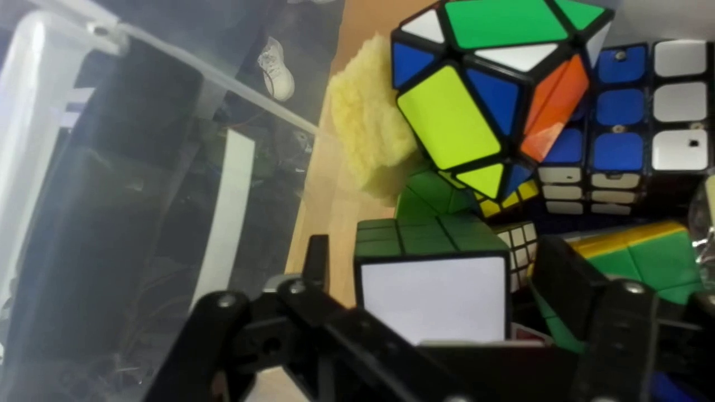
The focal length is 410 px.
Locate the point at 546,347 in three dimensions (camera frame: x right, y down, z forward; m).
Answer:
(0.044, 0.034, 0.096)

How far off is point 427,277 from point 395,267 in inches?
0.46

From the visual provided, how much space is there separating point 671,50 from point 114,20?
0.192 metres

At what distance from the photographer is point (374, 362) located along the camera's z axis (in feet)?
0.271

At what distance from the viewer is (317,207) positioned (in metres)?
0.350

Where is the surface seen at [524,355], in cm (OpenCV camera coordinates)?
(3.8, 3.4, 9.2)

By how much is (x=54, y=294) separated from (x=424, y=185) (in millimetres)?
169

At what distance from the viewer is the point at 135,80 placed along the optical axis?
0.103 meters

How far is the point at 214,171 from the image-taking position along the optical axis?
12.7cm

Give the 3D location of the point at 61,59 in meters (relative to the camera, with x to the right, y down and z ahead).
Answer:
(-0.064, -0.031, 0.089)

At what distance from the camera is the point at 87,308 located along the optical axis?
0.337 ft

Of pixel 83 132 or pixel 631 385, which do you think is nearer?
pixel 631 385

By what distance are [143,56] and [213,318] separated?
6.9cm

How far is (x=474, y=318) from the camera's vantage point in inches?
5.70

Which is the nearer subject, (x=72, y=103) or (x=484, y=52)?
(x=72, y=103)

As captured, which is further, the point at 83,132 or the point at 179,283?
the point at 179,283

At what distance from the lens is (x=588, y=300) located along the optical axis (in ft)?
0.414

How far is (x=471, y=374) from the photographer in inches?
3.33

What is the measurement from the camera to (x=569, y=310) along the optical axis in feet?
0.443

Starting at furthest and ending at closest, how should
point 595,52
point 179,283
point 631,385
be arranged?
point 595,52
point 179,283
point 631,385

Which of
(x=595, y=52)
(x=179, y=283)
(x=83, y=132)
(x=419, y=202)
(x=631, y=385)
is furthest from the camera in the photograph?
(x=419, y=202)

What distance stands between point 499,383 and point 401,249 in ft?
0.212

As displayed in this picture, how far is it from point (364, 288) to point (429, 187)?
0.099 m
